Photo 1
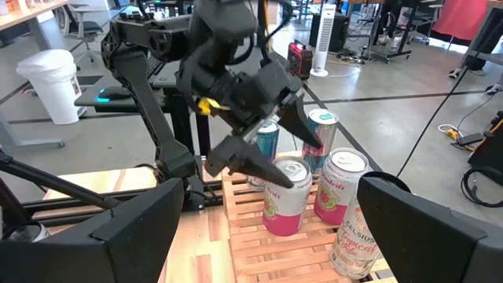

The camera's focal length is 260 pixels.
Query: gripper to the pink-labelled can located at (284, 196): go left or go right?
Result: right
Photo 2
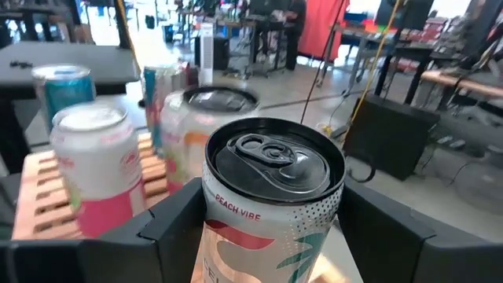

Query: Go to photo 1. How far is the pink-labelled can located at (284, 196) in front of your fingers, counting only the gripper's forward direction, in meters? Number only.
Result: 0.204
